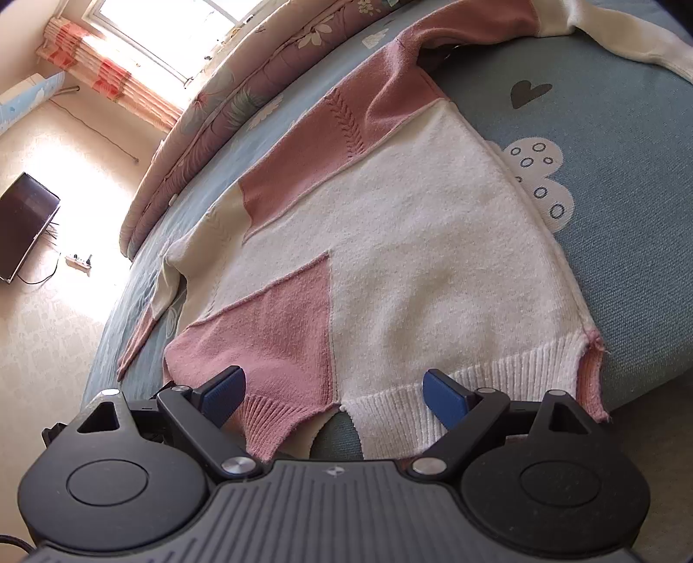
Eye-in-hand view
Input: How far into the scene is pixel [475, 377], counting from the camera? No need to be exact.
Output: 136 millimetres, roughly.
Input: Which object lies further away from the lens, pixel [293, 422] or pixel [509, 220]?
Output: It's pixel [293, 422].
Input: Is pixel [432, 406] in excess of 90 millimetres from the lens? Return a boolean.
Output: True
Input: depth of pixel [418, 438]
No need to be exact.
Output: The depth is 141 millimetres.
